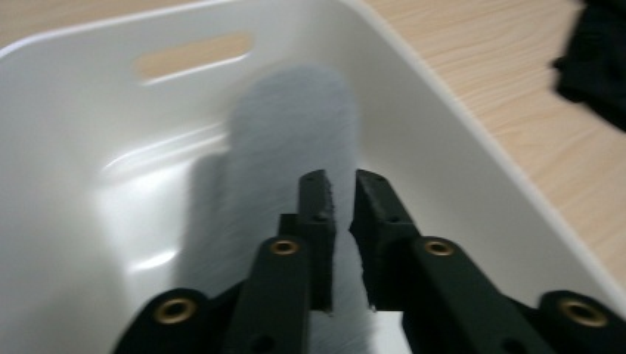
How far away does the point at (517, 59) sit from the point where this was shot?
349 millimeters.
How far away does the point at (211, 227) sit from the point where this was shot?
215 millimeters.
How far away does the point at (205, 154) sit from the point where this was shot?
239 millimeters.
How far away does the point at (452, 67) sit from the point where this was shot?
327 millimeters.
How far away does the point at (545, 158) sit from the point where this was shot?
288 millimeters.
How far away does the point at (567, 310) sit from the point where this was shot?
58 millimeters.
